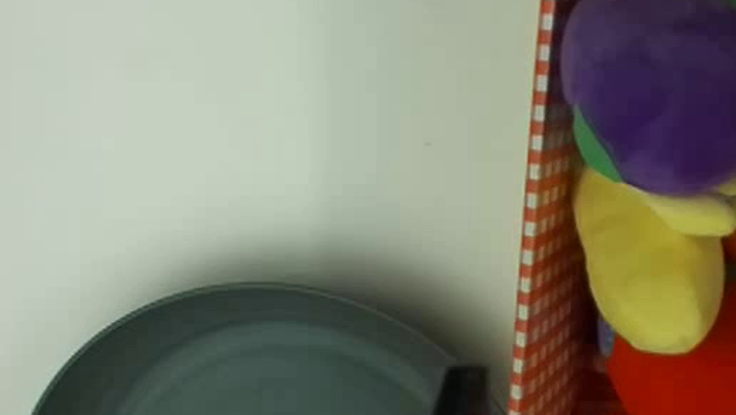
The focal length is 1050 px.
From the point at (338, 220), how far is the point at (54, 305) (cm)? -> 14.6 cm
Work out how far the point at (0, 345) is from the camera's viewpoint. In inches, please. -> 21.7 in
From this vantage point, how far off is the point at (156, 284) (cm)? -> 52.8 cm
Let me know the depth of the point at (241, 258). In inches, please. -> 20.4 in
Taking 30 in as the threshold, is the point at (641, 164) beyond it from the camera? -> No
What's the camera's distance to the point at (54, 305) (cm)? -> 54.1 cm
